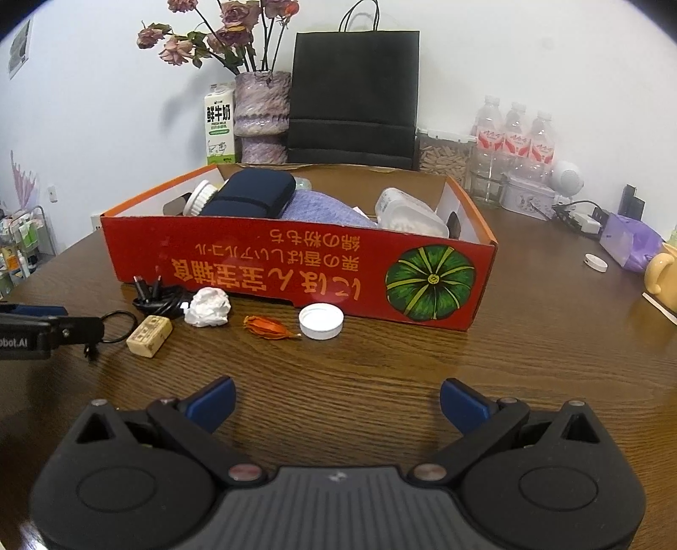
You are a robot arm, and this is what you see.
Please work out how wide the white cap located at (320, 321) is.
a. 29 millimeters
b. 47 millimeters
a

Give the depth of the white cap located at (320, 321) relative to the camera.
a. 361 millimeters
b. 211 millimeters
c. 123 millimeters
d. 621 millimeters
b

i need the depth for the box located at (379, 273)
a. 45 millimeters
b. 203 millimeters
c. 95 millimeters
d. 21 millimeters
b

